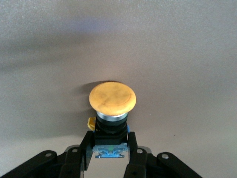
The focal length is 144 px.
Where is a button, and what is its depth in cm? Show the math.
Location: (111, 99)
Edges: (89, 98), (136, 98)
Size in pixels = 136 - 89 = 47 px
Actual size ≈ 3.8 cm
Distance from the camera = focal length · actual size / size in pixels = 144 · 3.8 / 47 = 11.6 cm
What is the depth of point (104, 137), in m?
0.134
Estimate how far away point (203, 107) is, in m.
0.167
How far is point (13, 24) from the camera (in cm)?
9.8
